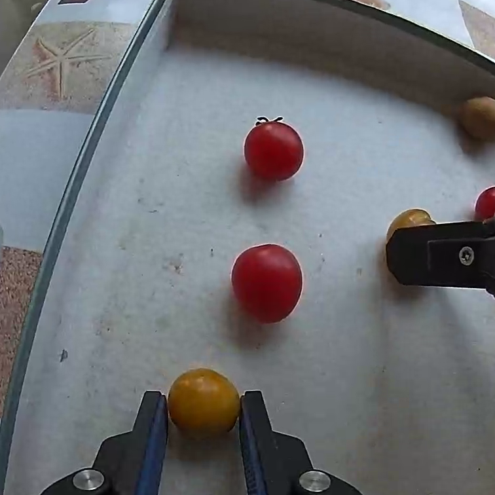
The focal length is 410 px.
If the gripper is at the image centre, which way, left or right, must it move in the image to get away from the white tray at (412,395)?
left
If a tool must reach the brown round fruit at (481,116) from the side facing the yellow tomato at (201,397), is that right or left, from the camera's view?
left
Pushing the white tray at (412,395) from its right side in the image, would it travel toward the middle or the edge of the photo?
the middle
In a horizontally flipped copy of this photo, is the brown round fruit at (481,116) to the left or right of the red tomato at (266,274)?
left
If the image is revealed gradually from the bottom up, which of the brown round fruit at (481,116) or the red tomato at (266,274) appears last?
the brown round fruit
